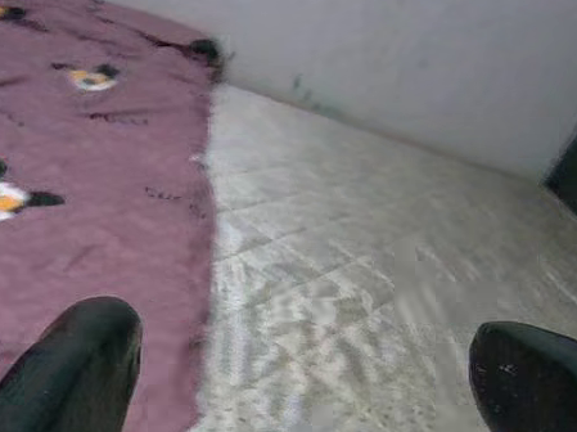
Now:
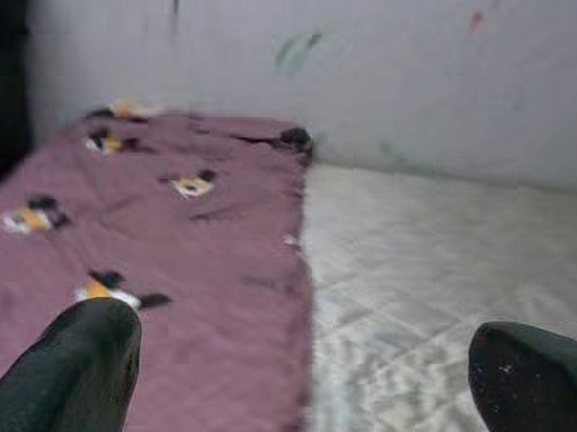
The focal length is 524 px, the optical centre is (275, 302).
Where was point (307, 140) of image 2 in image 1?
[219, 56]
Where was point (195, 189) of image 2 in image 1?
[94, 83]
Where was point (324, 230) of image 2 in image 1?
[229, 153]
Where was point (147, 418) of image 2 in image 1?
[39, 321]
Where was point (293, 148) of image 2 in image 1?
[203, 61]
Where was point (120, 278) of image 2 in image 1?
[4, 168]
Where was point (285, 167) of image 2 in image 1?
[194, 79]
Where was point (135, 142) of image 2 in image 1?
[21, 13]
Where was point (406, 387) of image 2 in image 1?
[301, 316]
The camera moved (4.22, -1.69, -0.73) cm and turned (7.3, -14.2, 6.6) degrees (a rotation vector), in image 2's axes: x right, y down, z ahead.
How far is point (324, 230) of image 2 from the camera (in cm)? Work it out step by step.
Match in image 1: (229, 153)
Lens distortion: small
With the camera's turn undone = (229, 153) rotated by (-7.3, 14.2, -6.6) degrees = (346, 221)
Shift in x = 346 - 324 = 22 px
Pixels from centre = 346 - 275 = 71 px
Depth = (focal length * move right - pixels from centre * move ahead) / shift = (524 * 4.22 - 71 * (-0.73)) / 22 = (2211.28 - (-51.83)) / 22 = 2263.11 / 22 = 102.9 cm
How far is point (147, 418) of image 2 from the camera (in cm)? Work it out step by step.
Match in image 1: (39, 321)
Lens distortion: small
With the camera's turn undone = (39, 321) rotated by (-7.3, 14.2, -6.6) degrees = (187, 403)
Shift in x = 187 - 147 = 40 px
Pixels from centre = 187 - 275 = -88 px
Depth = (focal length * move right - pixels from centre * move ahead) / shift = (524 * 4.22 - (-88) * (-0.73)) / 40 = (2211.28 - 64.24) / 40 = 2147.04 / 40 = 53.7 cm
